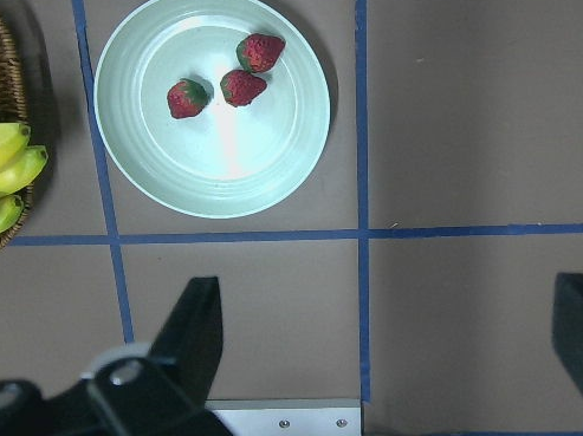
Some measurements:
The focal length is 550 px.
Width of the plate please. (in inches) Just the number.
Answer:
8
